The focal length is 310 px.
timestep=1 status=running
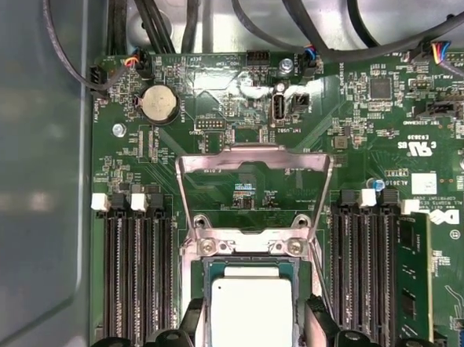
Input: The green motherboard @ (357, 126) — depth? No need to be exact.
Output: approximately 172 millimetres
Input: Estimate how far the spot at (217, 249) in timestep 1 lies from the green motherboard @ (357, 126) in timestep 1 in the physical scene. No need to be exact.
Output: approximately 102 millimetres
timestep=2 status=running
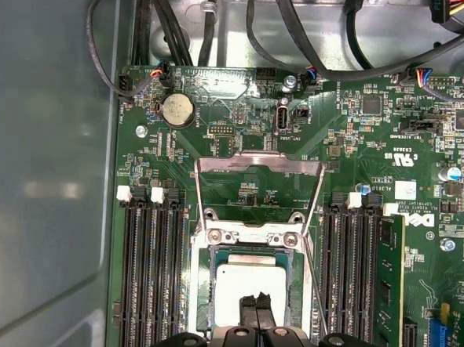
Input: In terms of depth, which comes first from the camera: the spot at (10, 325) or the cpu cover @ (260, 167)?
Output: the spot at (10, 325)
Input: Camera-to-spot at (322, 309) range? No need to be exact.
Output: approximately 189 millimetres
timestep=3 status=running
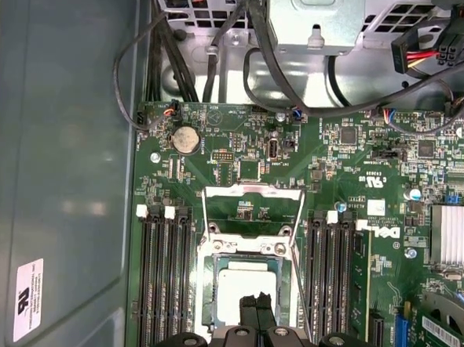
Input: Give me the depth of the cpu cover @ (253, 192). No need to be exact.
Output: approximately 235 millimetres
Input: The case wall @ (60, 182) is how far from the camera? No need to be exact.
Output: approximately 148 millimetres
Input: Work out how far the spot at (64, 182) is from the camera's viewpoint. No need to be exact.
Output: approximately 152 millimetres
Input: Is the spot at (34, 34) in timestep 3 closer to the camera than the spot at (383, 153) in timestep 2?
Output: yes
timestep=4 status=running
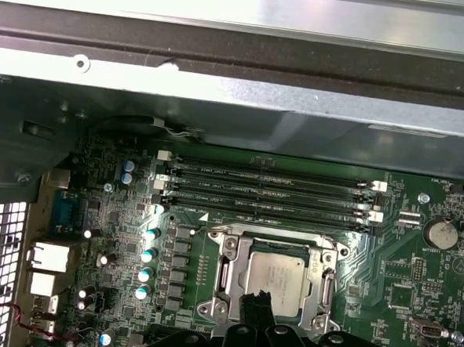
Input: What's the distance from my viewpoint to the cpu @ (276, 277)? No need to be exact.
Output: approximately 215 millimetres
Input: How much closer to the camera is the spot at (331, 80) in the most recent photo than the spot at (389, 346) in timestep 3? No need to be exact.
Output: 148 millimetres
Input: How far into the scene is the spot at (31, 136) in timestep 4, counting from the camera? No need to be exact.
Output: approximately 146 millimetres
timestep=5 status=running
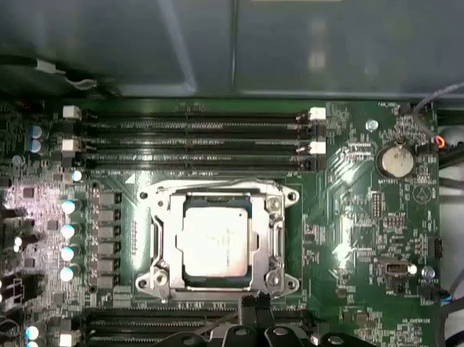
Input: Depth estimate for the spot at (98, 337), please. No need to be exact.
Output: approximately 188 millimetres
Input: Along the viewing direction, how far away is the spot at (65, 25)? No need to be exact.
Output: approximately 124 millimetres
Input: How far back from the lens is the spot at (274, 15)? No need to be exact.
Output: approximately 111 millimetres
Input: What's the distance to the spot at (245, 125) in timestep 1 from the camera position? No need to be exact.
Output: approximately 174 millimetres
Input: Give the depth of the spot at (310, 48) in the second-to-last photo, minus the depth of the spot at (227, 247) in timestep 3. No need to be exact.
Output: -151 millimetres
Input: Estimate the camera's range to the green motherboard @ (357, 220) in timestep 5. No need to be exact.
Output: approximately 198 millimetres
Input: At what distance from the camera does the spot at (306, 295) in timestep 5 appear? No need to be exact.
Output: approximately 196 millimetres
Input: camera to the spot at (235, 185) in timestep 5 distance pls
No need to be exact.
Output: approximately 196 millimetres
